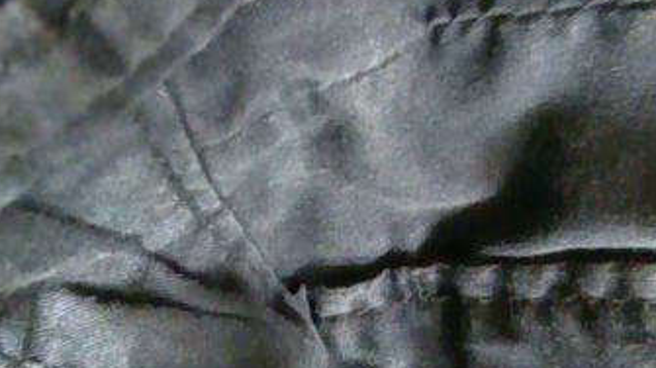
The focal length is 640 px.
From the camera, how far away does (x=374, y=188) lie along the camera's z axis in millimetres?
117

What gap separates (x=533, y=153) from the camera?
0.387 feet

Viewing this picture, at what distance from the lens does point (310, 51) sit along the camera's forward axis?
0.103m

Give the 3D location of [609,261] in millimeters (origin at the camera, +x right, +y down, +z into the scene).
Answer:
(57, 16, 130)

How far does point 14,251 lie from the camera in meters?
0.105

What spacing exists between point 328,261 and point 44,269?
0.051 meters

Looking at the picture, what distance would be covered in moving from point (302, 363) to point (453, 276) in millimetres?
34

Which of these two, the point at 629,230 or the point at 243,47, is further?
the point at 629,230

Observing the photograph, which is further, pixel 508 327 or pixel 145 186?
pixel 508 327

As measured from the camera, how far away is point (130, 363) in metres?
0.113

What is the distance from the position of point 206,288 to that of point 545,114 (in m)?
0.069

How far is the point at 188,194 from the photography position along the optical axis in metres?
0.109

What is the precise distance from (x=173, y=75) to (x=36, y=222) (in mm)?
34

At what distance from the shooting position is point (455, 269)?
12.7 cm

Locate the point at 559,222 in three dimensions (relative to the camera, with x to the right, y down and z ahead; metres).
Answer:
(0.044, 0.007, 0.123)

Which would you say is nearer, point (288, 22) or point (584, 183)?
point (288, 22)

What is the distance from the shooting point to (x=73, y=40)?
9.1 cm

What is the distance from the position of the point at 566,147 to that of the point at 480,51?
26 millimetres

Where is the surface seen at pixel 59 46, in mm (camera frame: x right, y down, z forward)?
(-39, -20, 91)

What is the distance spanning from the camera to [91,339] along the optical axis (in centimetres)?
11.3

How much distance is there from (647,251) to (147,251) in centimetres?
9.8
